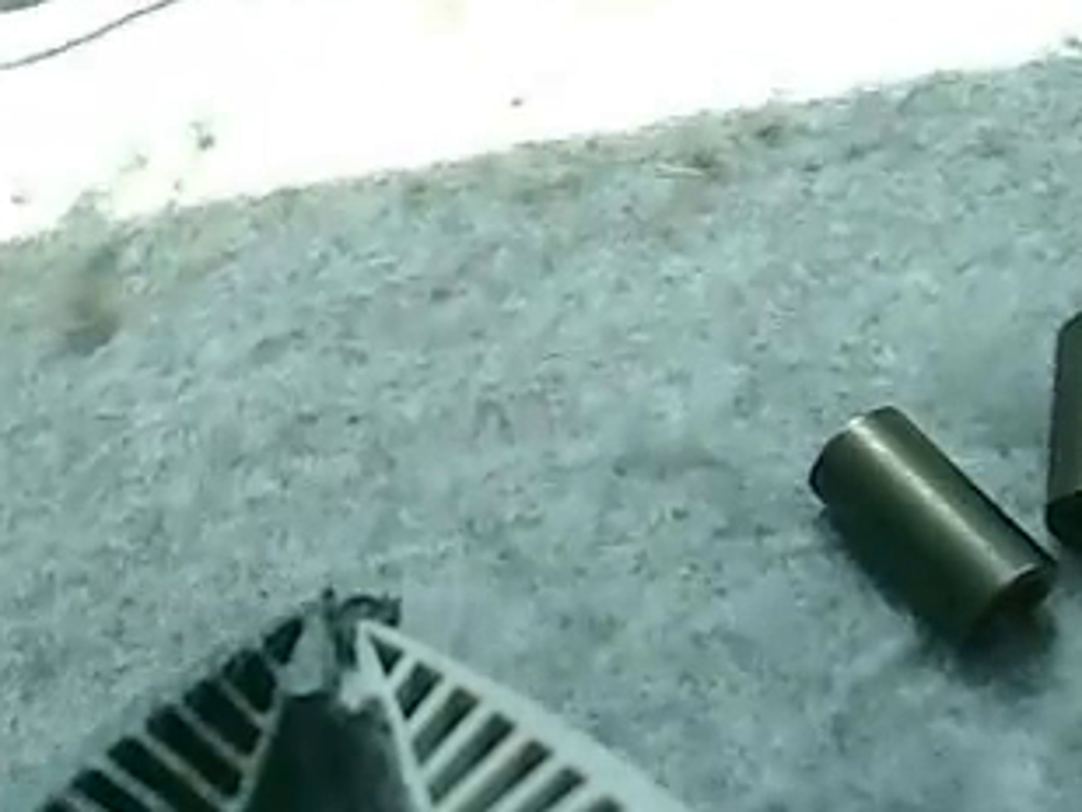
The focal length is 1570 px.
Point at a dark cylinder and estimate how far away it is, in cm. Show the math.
Pixel: (915, 523)
Opposite edges: (832, 438), (1013, 613)
Size in the image = √((1013 − 832)² + (613 − 438)²) = 252 px
True size ≈ 3.5 cm
Distance from the camera = focal length × true size / size in the image = 1570 × 3.5 / 252 = 21.8 cm
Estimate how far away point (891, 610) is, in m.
0.230
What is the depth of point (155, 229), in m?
0.312
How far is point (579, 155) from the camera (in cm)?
30.1
